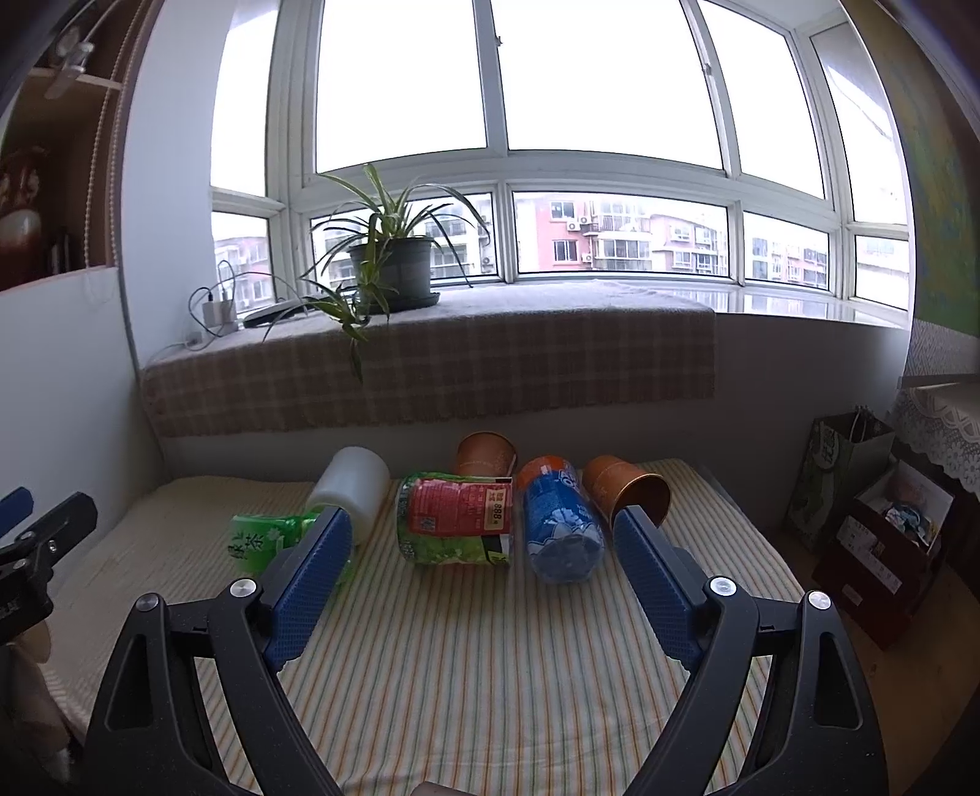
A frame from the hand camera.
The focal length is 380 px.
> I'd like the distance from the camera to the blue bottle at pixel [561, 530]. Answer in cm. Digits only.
27.5
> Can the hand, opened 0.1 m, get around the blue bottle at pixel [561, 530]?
yes
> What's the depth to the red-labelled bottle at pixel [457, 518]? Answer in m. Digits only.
0.291
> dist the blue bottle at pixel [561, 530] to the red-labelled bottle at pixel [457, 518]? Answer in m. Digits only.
0.082
